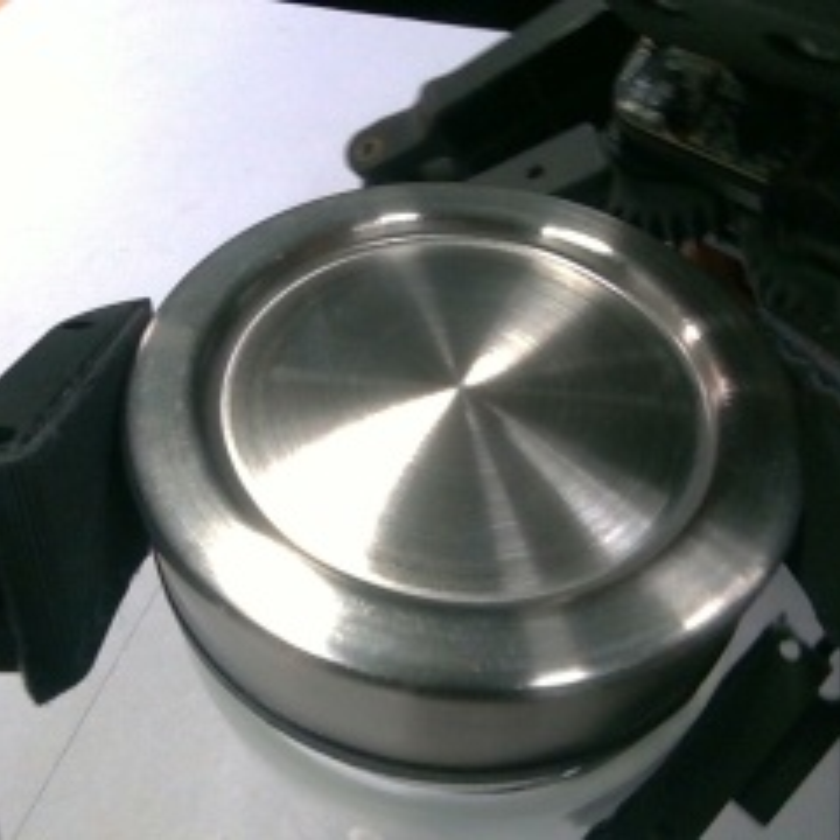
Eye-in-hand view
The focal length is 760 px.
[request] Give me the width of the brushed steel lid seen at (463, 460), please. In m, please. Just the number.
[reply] 0.068
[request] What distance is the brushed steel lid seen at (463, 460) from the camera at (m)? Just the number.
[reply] 0.081
